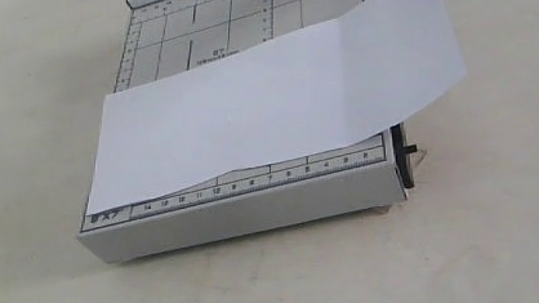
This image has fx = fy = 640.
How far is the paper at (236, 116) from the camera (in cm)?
35.4
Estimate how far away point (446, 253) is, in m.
0.307
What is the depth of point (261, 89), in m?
0.369
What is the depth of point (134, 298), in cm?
35.6
